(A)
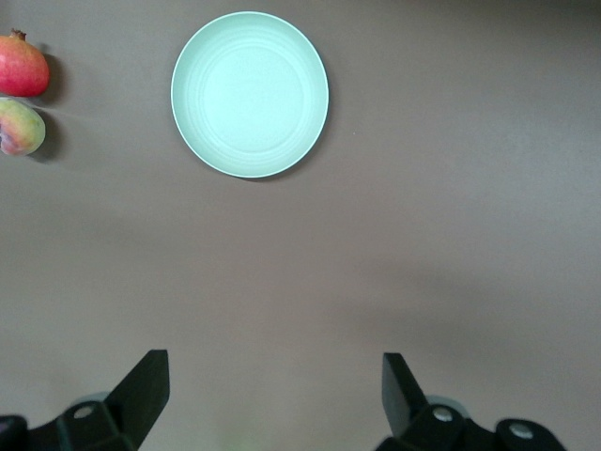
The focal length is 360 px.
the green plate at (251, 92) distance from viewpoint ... 535 millimetres
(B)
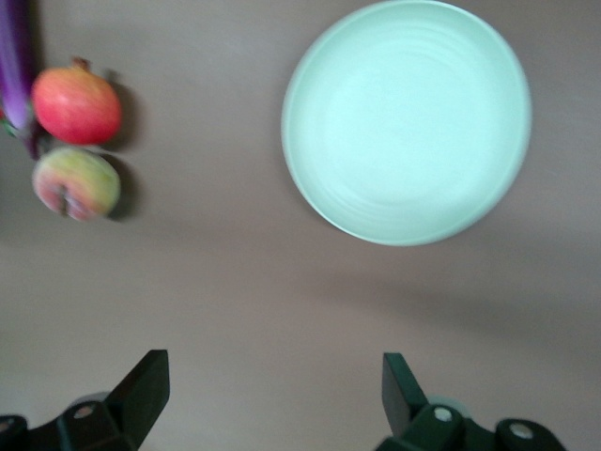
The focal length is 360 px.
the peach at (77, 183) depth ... 379 millimetres
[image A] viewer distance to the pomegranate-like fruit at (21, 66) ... 494 millimetres
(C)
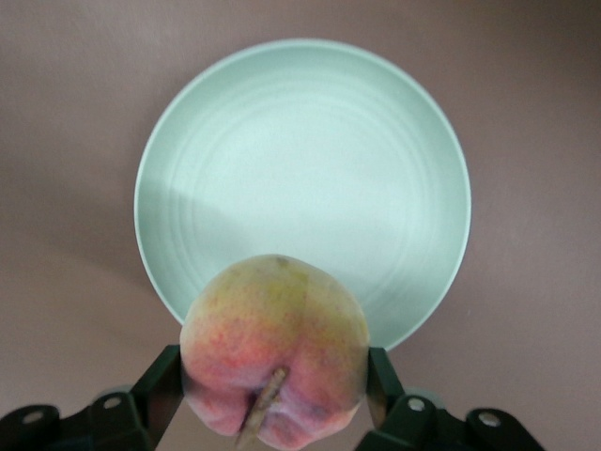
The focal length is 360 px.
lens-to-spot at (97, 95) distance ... 250 millimetres
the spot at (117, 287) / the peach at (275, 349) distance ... 194 millimetres
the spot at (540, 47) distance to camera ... 259 millimetres
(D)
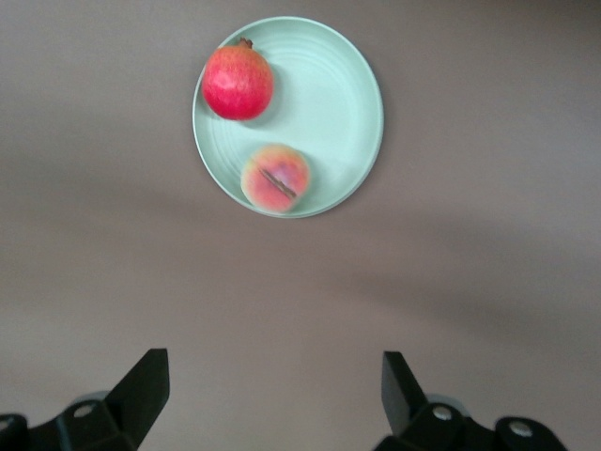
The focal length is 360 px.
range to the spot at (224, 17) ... 435 millimetres
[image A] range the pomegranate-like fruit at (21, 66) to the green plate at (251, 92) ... 313 millimetres
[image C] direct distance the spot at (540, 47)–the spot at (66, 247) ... 376 millimetres
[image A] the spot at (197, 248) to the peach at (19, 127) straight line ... 301 millimetres
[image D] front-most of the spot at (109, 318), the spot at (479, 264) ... The spot at (479, 264)
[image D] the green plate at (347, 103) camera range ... 433 millimetres
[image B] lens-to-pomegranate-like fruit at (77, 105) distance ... 358 millimetres
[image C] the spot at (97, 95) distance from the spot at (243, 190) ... 120 millimetres
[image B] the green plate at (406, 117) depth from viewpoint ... 364 millimetres
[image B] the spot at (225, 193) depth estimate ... 421 millimetres
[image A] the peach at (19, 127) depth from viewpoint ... 510 millimetres
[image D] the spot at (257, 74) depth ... 403 millimetres
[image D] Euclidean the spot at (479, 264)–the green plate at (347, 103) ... 262 millimetres
